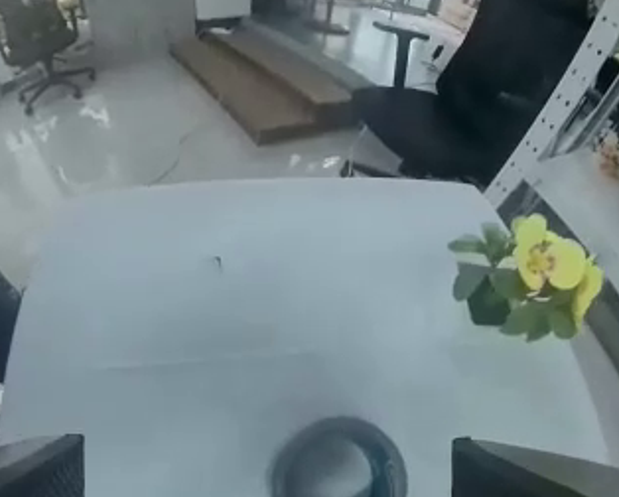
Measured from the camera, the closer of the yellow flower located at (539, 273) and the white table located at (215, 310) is the yellow flower.
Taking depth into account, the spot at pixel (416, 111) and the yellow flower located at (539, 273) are 1.039m apart.
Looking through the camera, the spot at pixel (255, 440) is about 0.193m away.
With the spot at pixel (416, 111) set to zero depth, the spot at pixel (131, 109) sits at 0.439m.
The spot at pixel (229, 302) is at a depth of 0.255m.
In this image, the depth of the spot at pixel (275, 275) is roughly 0.281m.
